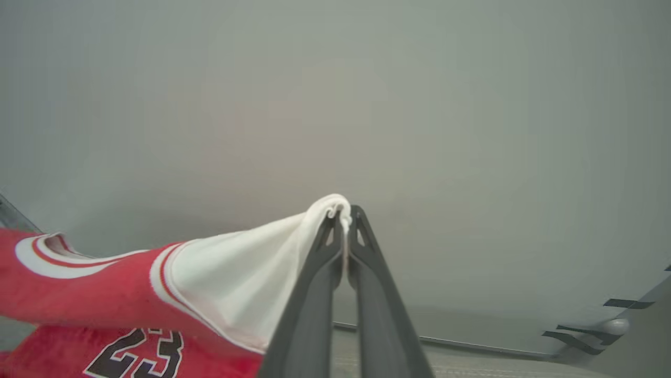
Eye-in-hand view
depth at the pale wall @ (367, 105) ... 24.1 centimeters
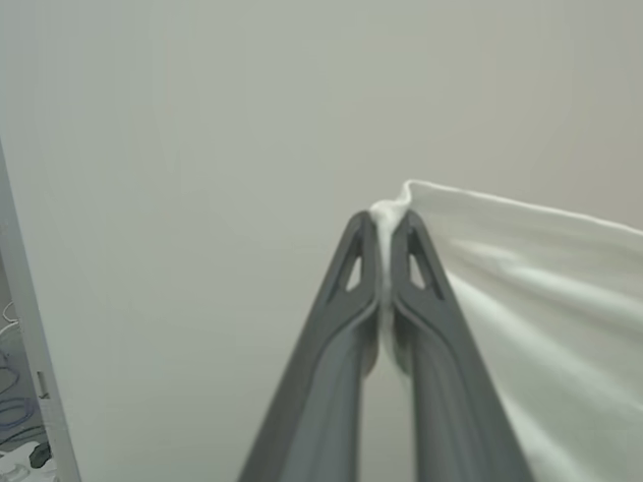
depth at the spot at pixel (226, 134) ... 42.7 centimeters
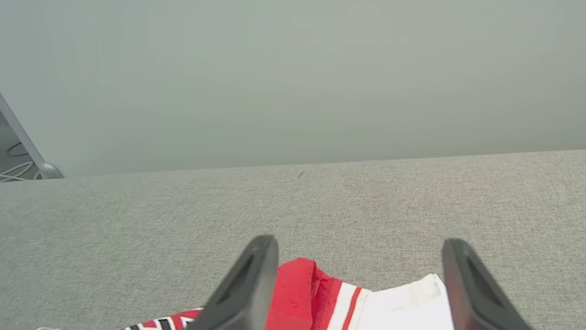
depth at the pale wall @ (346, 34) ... 57.9 centimeters
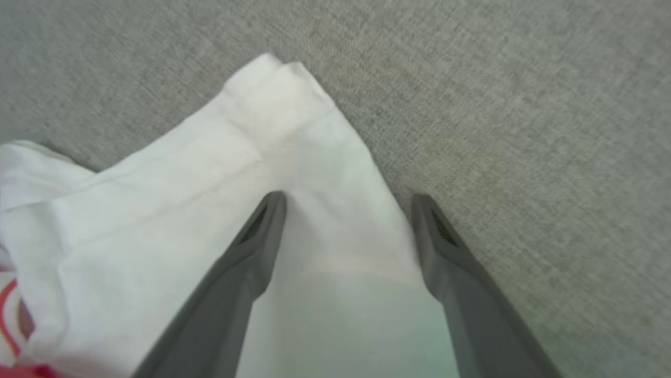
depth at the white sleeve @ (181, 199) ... 10.4 centimeters
